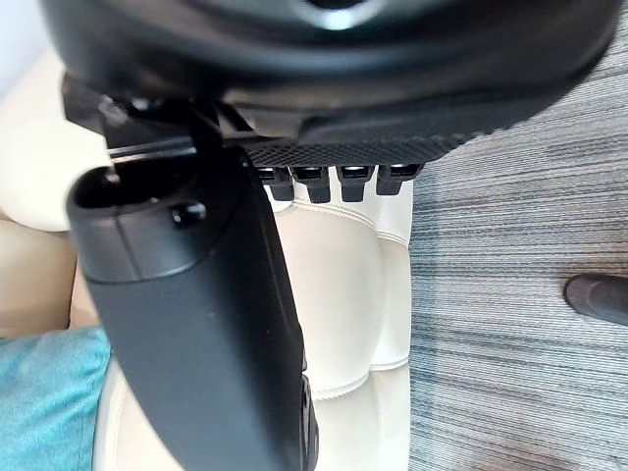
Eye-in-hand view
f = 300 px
The depth at the surface at (x=469, y=263) is 21.1 inches.
The surface at (x=352, y=330) lies at roughly 12.7 inches from the camera.
The surface at (x=584, y=356) is at a depth of 17.6 inches.
Measured from the camera, the surface at (x=401, y=444) is 18.0 inches away.
